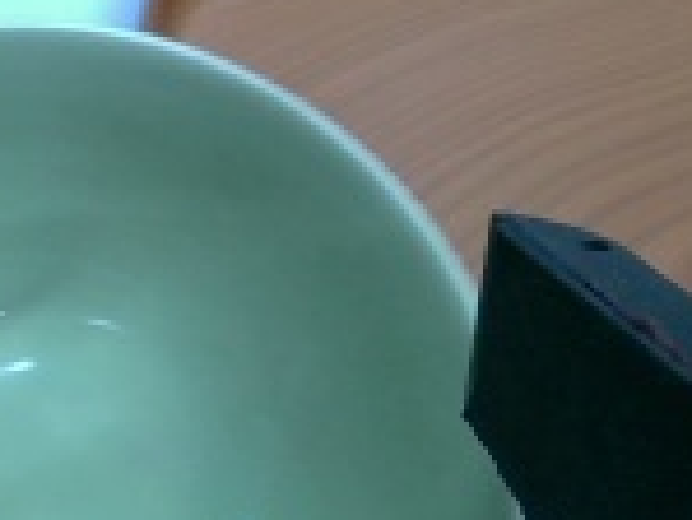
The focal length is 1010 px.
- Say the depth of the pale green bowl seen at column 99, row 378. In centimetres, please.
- It's 17.6 cm away.
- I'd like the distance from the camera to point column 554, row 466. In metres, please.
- I'd say 0.094 m.
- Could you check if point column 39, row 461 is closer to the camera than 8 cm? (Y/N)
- N
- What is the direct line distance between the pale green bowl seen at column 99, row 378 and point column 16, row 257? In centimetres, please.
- It comes to 2.7 cm.
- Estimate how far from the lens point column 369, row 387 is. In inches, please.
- Maybe 6.1 in.
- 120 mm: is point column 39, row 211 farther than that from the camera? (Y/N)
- Y
